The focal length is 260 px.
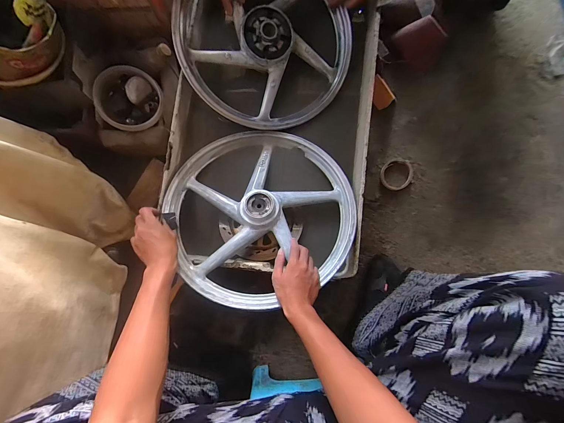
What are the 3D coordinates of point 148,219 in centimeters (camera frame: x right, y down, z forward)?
(-26.7, 1.7, 53.0)

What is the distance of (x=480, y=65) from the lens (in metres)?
0.757

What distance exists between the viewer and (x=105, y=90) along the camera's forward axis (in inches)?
25.30

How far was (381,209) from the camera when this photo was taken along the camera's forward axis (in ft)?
2.399

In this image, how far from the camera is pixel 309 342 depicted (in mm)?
423

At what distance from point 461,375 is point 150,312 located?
0.442m

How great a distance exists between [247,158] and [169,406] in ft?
1.817

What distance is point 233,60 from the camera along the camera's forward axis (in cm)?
66.2

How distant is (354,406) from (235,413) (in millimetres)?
237

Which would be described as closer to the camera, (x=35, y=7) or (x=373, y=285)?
(x=35, y=7)

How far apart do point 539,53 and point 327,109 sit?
606mm

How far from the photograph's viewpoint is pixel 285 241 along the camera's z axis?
598 mm

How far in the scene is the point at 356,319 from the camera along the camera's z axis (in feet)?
2.122

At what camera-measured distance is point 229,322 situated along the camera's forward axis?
72.5cm

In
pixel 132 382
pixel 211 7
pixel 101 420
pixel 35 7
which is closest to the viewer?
pixel 101 420

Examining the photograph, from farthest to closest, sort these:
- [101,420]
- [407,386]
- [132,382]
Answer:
[407,386] > [132,382] > [101,420]

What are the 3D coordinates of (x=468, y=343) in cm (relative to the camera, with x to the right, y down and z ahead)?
(23.4, 16.6, 33.3)

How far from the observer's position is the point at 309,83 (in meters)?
1.117

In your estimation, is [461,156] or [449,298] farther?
[461,156]

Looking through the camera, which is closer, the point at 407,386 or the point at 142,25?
the point at 407,386

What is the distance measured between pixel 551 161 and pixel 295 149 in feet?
2.336

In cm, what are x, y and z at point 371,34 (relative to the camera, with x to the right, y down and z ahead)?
(22.4, -44.4, 66.5)

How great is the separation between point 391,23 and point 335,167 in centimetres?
46.8
